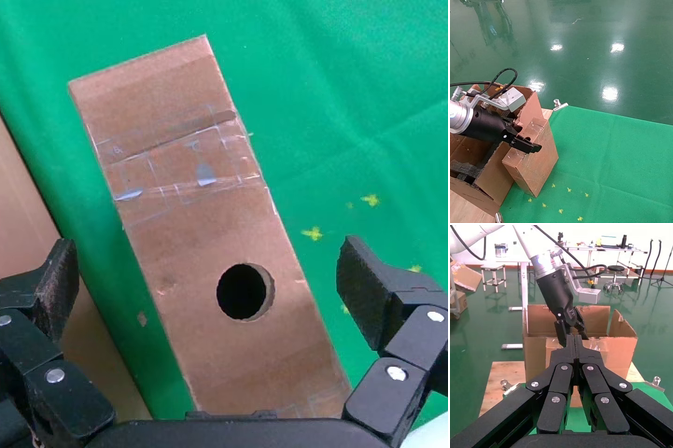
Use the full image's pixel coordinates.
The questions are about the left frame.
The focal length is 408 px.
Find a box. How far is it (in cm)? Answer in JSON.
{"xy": [204, 253], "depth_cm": 14.9}
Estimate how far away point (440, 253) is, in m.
0.398
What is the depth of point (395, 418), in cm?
7.3
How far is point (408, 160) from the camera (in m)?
0.393
